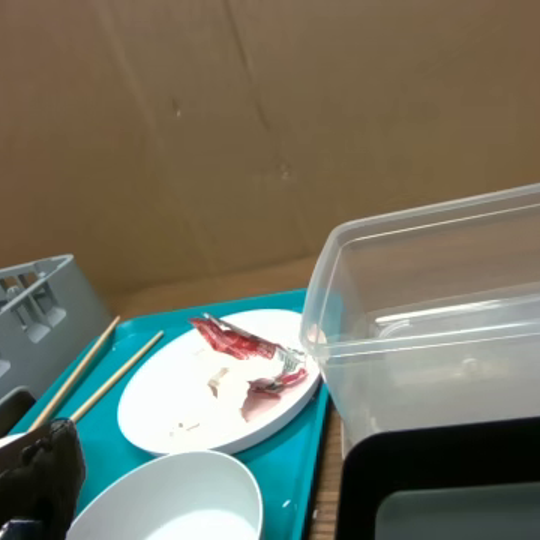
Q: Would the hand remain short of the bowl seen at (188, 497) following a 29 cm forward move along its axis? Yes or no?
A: No.
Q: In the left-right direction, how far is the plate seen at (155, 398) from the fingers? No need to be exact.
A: 14 cm to the left.
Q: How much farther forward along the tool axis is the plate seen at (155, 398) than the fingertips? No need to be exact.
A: Approximately 27 cm.
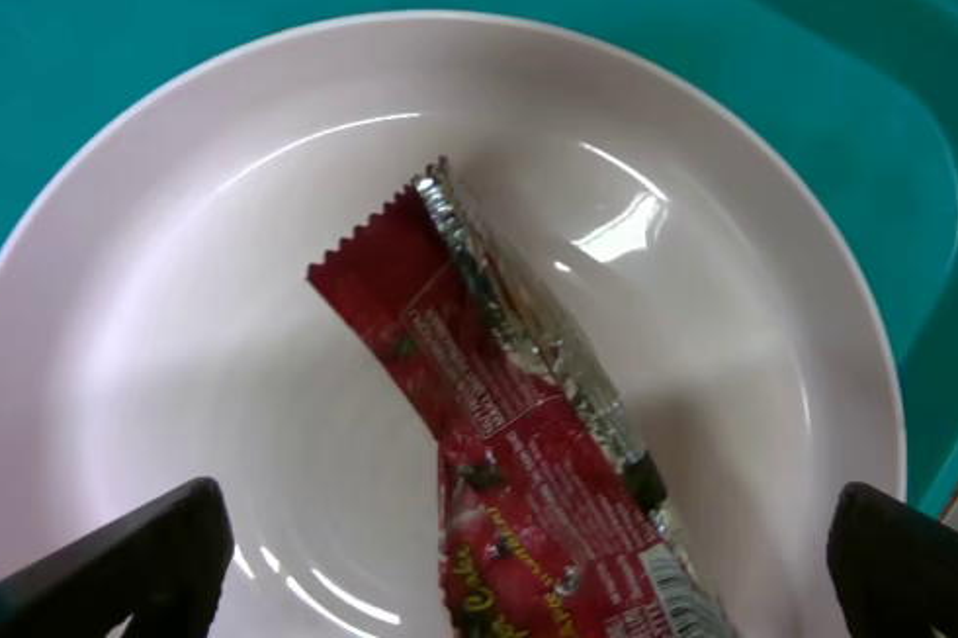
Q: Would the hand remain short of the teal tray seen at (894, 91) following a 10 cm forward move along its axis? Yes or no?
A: No.
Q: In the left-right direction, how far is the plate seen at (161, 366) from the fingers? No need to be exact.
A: 7 cm to the left.
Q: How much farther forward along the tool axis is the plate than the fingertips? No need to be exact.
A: Approximately 4 cm.
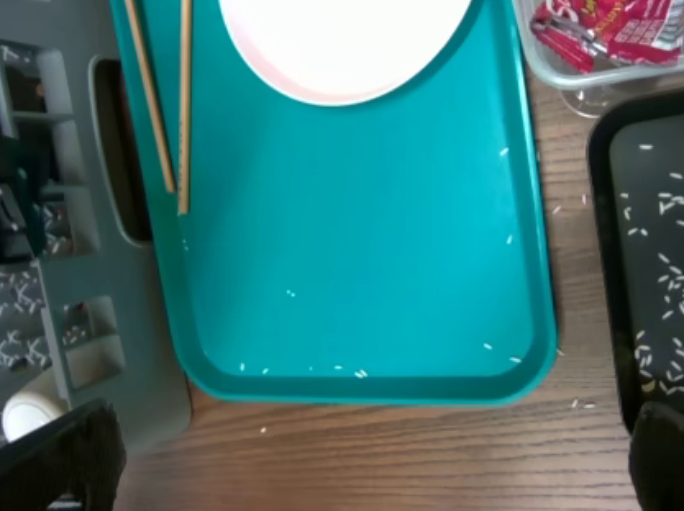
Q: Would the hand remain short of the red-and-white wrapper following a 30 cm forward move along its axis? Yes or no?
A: No.
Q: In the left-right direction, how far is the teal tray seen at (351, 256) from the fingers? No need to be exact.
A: 2 cm to the left.
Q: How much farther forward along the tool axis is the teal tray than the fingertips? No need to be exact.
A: Approximately 26 cm.
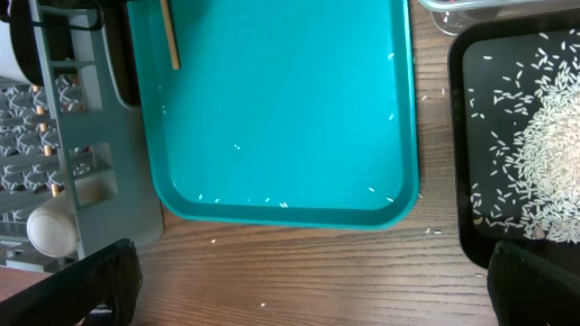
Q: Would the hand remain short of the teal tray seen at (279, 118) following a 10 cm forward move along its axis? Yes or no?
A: Yes.
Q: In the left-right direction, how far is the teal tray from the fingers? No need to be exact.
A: 4 cm to the left.
